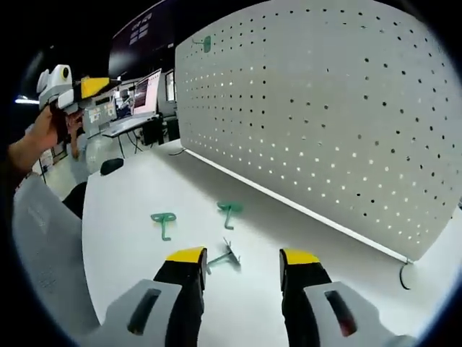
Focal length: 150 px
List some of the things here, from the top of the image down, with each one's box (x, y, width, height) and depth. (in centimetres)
green pegboard hook: [217, 202, 26, 28], 25.0 cm
green pegboard hook: [151, 213, 25, 28], 21.9 cm
green pegboard hook: [206, 238, 34, 37], 18.4 cm

